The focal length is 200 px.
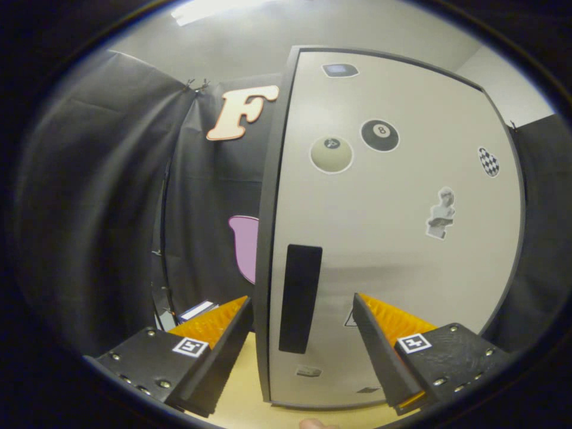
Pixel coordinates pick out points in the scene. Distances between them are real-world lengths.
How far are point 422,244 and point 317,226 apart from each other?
4.59 inches

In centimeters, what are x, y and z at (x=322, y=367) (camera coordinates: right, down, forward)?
(4.4, 24.6, 18.6)

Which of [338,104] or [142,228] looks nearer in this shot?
[338,104]

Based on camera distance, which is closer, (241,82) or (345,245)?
(345,245)

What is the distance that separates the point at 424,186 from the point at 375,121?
0.328ft

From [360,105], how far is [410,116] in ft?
0.21

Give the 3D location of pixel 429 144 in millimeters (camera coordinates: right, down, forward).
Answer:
(163, -97, 168)

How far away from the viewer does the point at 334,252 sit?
0.19 meters

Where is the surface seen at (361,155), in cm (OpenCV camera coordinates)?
(7.7, -7.2, 18.5)

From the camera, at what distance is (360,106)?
0.19m

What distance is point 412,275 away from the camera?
170 millimetres

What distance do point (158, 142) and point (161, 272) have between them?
2.092 ft

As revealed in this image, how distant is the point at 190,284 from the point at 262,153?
0.65 meters

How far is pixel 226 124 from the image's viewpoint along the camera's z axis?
0.69 metres

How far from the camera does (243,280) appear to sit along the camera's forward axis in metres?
0.64

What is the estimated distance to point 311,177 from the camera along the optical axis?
196mm

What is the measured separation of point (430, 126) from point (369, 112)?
8.1cm

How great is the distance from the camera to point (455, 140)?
15.8 cm

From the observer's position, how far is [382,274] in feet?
0.58

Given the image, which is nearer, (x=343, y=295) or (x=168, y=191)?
(x=343, y=295)

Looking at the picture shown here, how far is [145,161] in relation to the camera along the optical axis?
1.950 feet
